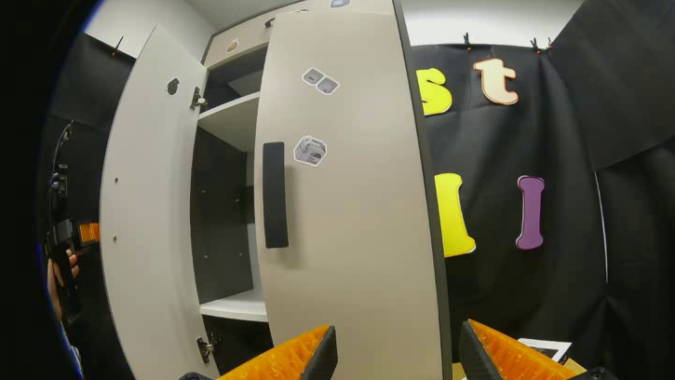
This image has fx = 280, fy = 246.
Operator: What's the distance between the surface at (486, 338) and the surface at (396, 151)?
Options: 41 inches | 12 inches | 78 inches | 22 inches
Robot: 12 inches
Operator: From this vantage point, how far off is the surface at (486, 338)?
Options: 4 inches | 2 inches | 7 inches
Robot: 4 inches
Operator: How far is the surface at (357, 162) from the surface at (303, 226)?
Options: 2 inches | 9 inches | 4 inches
Robot: 4 inches
Operator: Next, the distance between the surface at (377, 100) and the surface at (457, 248).
Options: 57 inches | 24 inches | 37 inches
Robot: 24 inches
Operator: Which is closer to the camera if you compare the surface at (457, 248) and the surface at (396, 151)?
Options: the surface at (457, 248) | the surface at (396, 151)
Robot: the surface at (396, 151)
